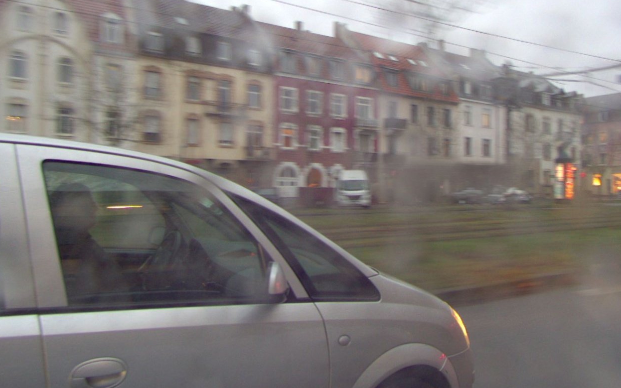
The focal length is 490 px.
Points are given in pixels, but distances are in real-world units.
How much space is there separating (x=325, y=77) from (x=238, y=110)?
398 inches

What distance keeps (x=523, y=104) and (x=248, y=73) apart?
3956 cm

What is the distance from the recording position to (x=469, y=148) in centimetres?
5764

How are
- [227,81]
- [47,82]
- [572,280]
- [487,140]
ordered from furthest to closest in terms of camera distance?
[487,140] > [227,81] > [47,82] > [572,280]

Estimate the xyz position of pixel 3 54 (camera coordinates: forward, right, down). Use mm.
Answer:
(31242, -19895, -8723)

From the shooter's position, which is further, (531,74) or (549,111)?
(549,111)

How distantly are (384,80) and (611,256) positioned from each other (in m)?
43.1

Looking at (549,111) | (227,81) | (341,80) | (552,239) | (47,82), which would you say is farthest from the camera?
(549,111)

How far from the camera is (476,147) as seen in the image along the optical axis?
58316 mm

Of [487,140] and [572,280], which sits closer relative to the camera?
[572,280]

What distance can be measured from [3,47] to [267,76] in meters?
19.6

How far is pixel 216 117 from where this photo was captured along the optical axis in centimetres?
3875

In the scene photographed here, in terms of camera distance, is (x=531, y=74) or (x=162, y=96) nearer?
(x=531, y=74)

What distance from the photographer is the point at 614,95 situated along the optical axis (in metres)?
19.9

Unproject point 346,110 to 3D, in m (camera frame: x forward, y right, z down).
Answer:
(47.11, 3.42, -7.73)

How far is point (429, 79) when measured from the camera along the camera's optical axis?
7.61 meters

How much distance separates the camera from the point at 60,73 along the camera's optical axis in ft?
108

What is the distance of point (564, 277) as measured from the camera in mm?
7651

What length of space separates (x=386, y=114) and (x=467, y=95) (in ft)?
43.6

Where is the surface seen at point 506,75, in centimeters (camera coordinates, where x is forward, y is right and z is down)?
(2775, 1107, -647)

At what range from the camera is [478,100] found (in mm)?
58287

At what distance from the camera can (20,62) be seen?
105ft

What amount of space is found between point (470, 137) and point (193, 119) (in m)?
33.8
